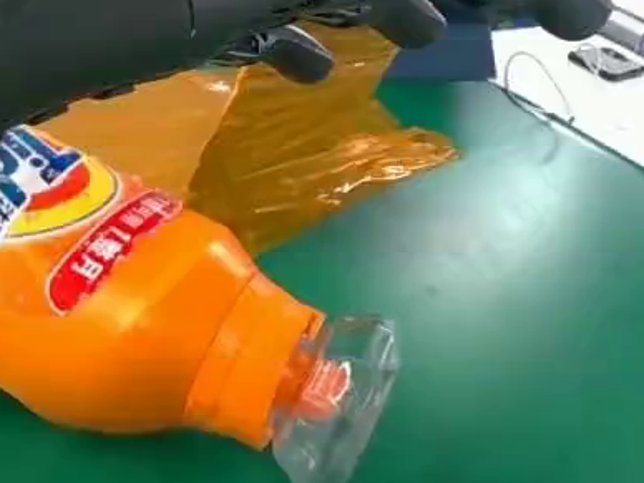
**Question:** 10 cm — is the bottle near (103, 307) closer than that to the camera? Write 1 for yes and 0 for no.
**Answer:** 0

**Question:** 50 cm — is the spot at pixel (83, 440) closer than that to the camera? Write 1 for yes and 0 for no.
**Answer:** 1

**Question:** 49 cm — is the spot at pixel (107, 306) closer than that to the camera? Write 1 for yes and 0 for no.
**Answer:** 1

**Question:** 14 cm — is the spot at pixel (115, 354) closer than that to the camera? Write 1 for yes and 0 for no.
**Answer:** 0

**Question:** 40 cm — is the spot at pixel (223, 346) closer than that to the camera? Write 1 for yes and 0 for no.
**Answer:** 1

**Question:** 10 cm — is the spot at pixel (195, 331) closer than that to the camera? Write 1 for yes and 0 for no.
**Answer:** 0

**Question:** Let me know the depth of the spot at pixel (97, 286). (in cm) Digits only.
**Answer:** 20.7

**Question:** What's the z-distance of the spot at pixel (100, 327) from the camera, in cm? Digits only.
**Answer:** 20.3

